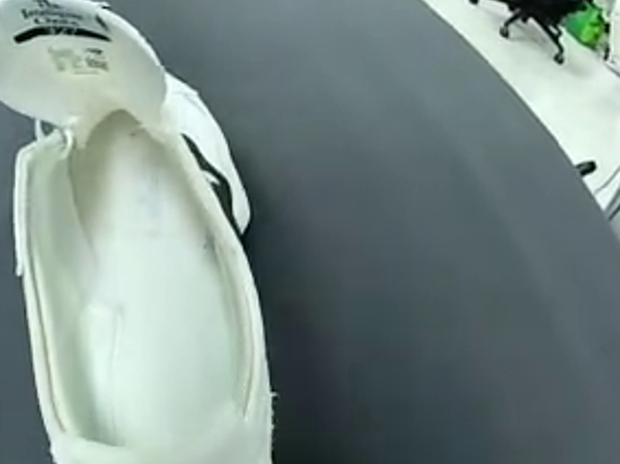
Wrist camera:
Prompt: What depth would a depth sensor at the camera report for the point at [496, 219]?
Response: About 32.4 centimetres.

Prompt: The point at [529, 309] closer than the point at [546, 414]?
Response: No.

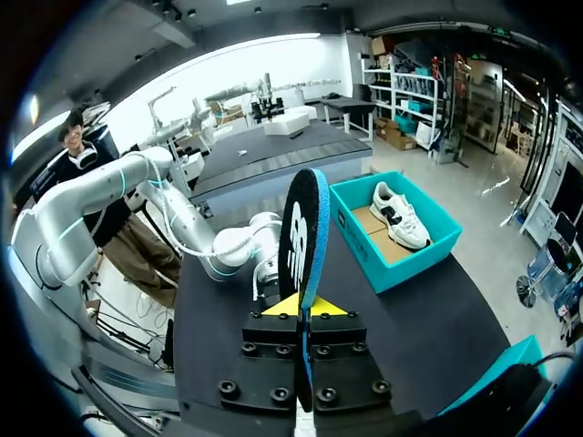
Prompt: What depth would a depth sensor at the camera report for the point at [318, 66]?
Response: About 333.3 centimetres.

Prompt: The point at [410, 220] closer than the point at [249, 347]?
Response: No.

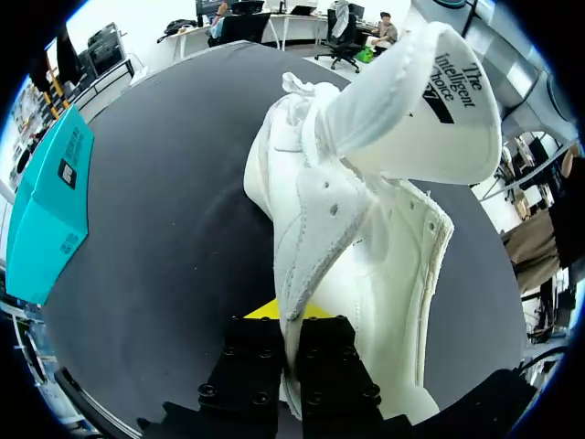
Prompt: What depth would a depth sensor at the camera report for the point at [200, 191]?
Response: About 22.7 centimetres.

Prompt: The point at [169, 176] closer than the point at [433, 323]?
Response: No.

